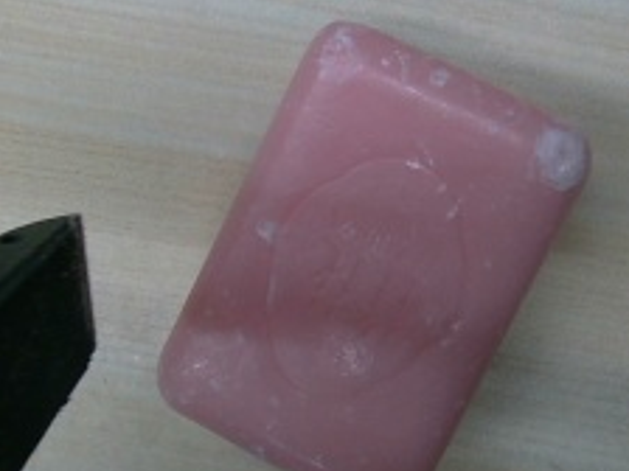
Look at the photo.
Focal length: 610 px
camera range to pixel (x=54, y=214):
140 millimetres
depth to pixel (x=433, y=169):
99 millimetres
camera range to the pink soap at pixel (x=374, y=270):
101 millimetres
pixel (x=610, y=35) camera range:
122 millimetres
pixel (x=391, y=49) depth:
100 millimetres
distance the pink soap at pixel (x=374, y=270) to pixel (x=605, y=458):
73 millimetres
camera depth of pixel (x=605, y=458):
131 millimetres
